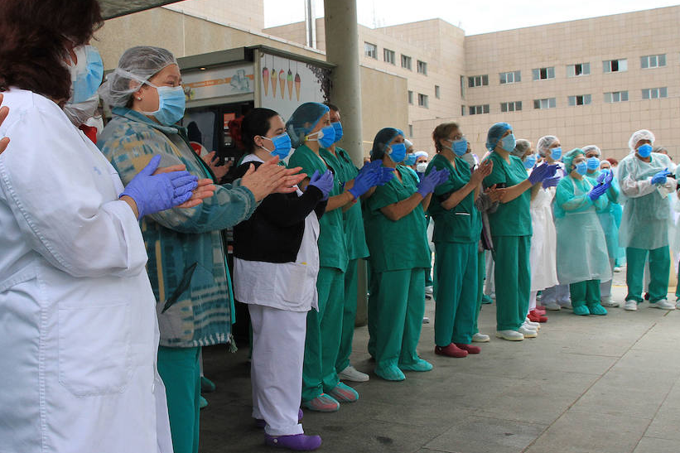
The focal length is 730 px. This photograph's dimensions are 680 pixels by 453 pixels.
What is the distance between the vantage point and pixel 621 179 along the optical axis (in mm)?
9085

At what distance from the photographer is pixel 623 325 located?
795 centimetres

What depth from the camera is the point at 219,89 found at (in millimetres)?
6440

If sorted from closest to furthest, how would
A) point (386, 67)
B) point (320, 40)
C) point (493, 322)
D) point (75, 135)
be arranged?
point (75, 135) → point (493, 322) → point (320, 40) → point (386, 67)

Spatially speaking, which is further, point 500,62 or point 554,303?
point 500,62

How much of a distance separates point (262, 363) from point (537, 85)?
179ft

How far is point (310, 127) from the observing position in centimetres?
466

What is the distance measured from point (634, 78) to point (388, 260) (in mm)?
50774

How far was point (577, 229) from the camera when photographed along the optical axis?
8.63 m

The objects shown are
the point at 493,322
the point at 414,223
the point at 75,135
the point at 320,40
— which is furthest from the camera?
the point at 320,40

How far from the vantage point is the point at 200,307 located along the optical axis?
2.65 meters

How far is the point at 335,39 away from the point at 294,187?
15.4 ft

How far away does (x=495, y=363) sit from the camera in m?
6.12

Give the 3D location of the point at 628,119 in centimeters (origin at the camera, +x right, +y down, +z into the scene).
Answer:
(1916, -718, 5138)

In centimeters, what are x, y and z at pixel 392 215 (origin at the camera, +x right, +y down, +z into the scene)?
(38, -8, 548)

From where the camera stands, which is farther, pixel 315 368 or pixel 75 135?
pixel 315 368

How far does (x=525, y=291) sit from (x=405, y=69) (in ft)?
159

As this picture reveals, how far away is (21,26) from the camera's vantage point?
6.22 ft

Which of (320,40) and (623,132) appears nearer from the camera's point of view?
(320,40)

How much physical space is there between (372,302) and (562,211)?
398 cm

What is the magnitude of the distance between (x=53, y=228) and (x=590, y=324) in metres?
7.32

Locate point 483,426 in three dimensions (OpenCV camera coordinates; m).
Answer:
(0.83, 1.17, 4.45)

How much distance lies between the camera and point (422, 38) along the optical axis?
185 ft
